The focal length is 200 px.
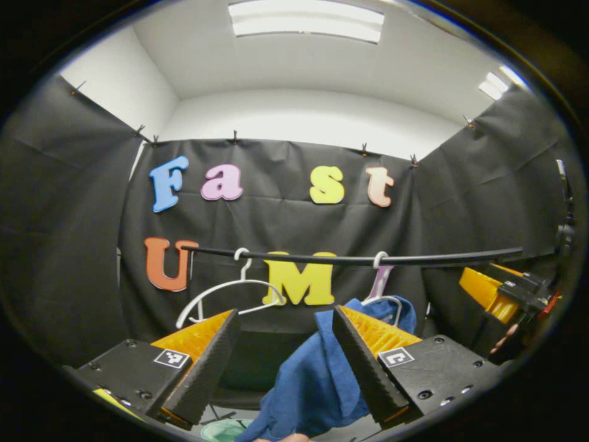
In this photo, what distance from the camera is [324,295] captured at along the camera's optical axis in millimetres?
749

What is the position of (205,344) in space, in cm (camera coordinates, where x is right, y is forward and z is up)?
(-5.0, 8.2, -7.9)

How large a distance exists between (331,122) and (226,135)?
3.921 feet

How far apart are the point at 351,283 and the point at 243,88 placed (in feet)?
8.228

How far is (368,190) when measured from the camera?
90.9cm

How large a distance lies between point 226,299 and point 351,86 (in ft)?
9.175

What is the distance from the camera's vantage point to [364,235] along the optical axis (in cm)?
85.1

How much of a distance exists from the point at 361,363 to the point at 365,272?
0.811 metres

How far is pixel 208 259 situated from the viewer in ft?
2.465

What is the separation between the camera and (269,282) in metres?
0.740

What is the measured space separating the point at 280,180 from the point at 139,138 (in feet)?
2.755

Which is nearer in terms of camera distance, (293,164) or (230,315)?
(230,315)

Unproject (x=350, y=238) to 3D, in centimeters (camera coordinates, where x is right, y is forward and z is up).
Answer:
(24.7, 83.4, -8.6)

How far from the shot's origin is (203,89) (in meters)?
1.640

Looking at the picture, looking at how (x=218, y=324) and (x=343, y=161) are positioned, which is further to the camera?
(x=343, y=161)

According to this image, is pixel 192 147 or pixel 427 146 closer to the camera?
pixel 192 147

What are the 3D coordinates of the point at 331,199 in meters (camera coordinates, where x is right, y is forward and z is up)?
(0.168, 0.885, 0.110)

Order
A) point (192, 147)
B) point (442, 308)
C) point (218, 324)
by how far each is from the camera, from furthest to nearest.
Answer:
point (192, 147)
point (442, 308)
point (218, 324)

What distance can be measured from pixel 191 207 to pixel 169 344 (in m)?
0.862

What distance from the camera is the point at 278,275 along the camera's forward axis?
752 mm

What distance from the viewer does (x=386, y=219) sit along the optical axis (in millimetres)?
894

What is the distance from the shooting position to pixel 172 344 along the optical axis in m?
0.070

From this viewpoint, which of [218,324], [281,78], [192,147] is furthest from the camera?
[281,78]
